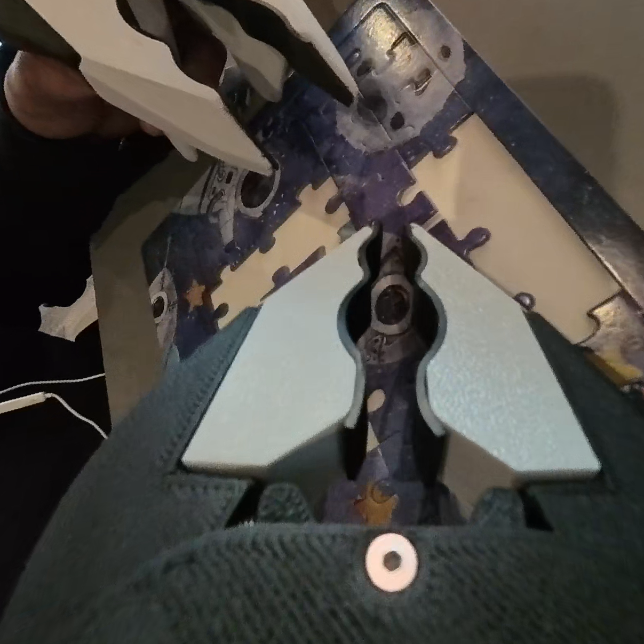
distance from the point at [60, 318] to the point at [506, 60]? Answer in centimetres. Leave out the unit.

44.3

Tell me the distance between the camera and the point at [443, 404]. Answer in centimetres. Leave out the unit.

7.4

Judging from the image, how far is the point at [513, 0] from the point at [615, 320]? Answer in centimetres. Leave out the unit.

12.1

Identify whichever of the point at [615, 320] and the point at [506, 60] lies farther from the camera.

point at [506, 60]

Is it the point at [513, 0] or the point at [15, 597] that's closer to the camera?

point at [15, 597]

How far is the point at [60, 318] from where the picture was taken? Answer in centimetres. Leave out the unit.

44.8

What's the camera's distance to the point at [272, 334]? Answer in centimetres. Leave out the unit.

9.2

